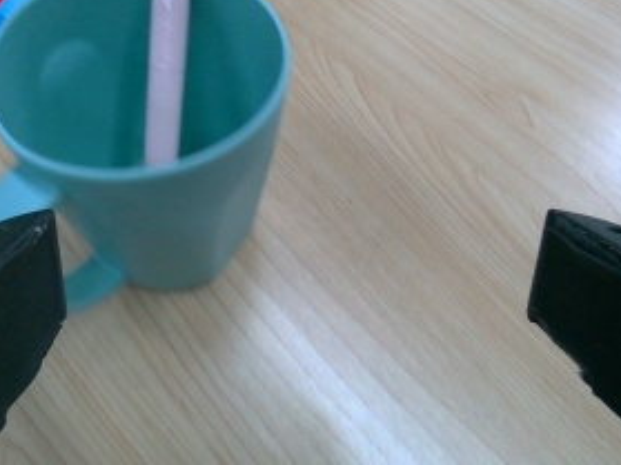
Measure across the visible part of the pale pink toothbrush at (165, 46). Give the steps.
Actual span: about 1.2 cm
Edge pixels: (149, 46), (185, 48)
Span in the image = sqrt((185 - 149)^2 + (48 - 46)^2) = 36 px
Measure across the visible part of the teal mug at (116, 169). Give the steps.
Actual span: about 10.9 cm
Edge pixels: (89, 303), (149, 17)
Span in the image = sqrt((149 - 89)^2 + (303 - 17)^2) = 292 px
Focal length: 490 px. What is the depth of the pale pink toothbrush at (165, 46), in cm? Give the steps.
Depth = focal length * actual span / span in the image = 490 * 1.2 / 36 = 16.3 cm
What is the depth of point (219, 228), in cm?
16.8
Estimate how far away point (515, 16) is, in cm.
30.8
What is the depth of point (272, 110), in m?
0.134
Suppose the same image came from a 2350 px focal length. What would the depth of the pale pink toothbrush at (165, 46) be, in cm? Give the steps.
Depth = focal length * actual span / span in the image = 2350 * 1.2 / 36 = 78.3 cm
